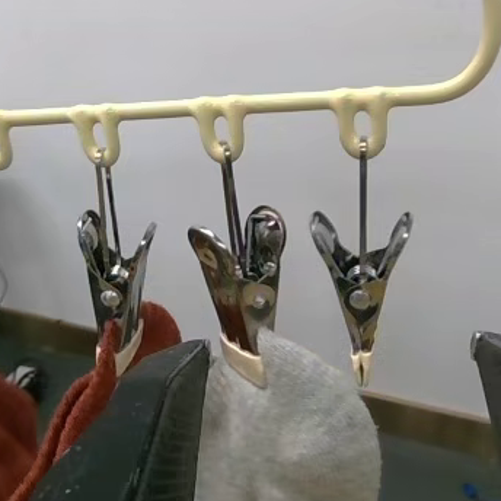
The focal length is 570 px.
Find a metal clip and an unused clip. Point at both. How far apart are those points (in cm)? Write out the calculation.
Metal clip: pixel (242, 273), depth ≈ 17.6 cm
Unused clip: pixel (115, 277), depth ≈ 17.5 cm
Offset across the image ≈ 3.9 cm
Depth offset = 17.6 - 17.5 = 0.1 cm
Straight-line distance = √(offset across the image² + depth offset²) = √(3.9² + 0.1²) = 3.9 cm
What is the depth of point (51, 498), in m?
0.063
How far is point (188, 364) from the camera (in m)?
0.090
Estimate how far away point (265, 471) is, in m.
0.188
